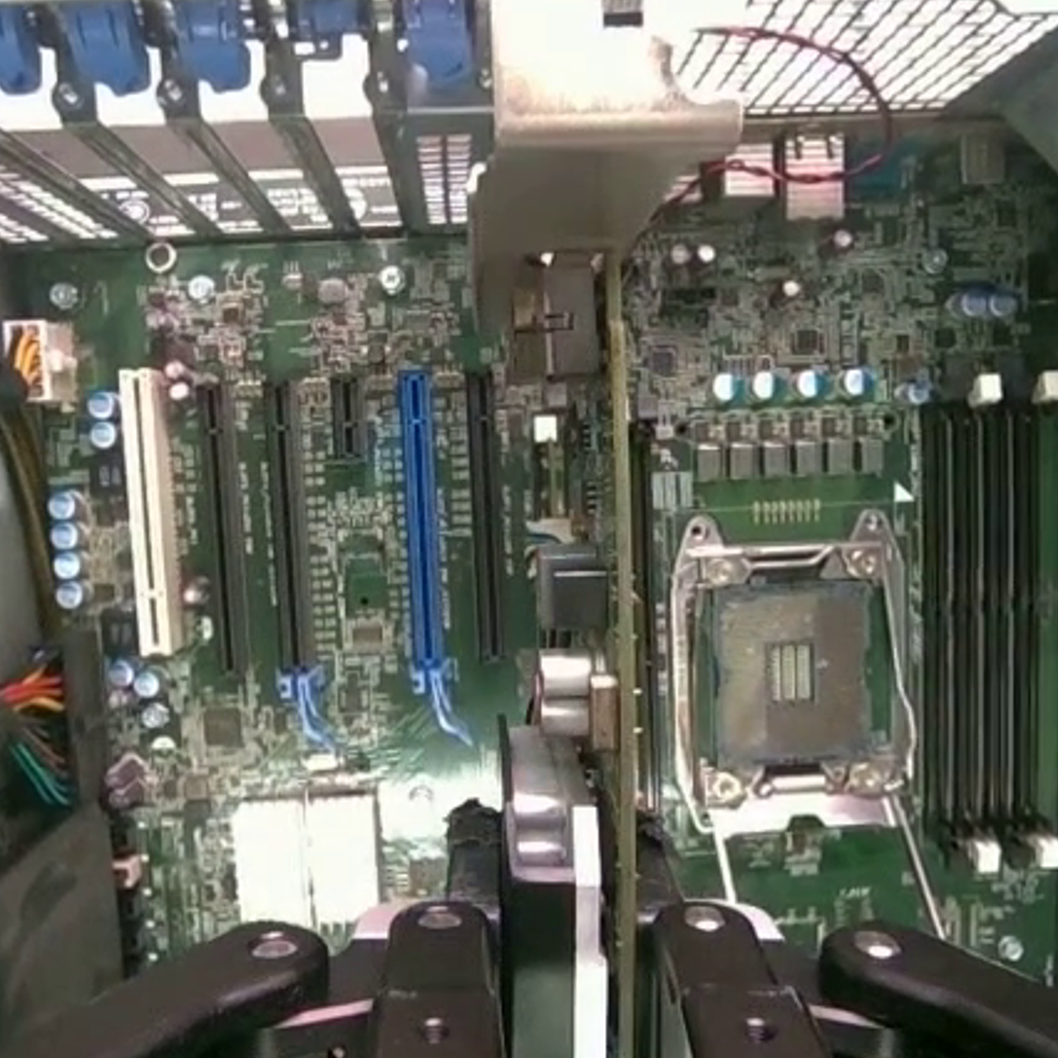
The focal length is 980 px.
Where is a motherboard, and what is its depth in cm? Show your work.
Pixel: (334, 522)
Endpoints: (54, 564), (1053, 558)
Span in pixels = √((1053 − 54)² + (564 − 558)²) = 999 px
Actual span ≈ 31.5 cm
Distance = focal length × actual span ÷ span in pixels = 980 × 31.5 ÷ 999 = 30.9 cm
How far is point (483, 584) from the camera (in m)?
0.304
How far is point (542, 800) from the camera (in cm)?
13.1
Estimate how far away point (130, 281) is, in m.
0.298
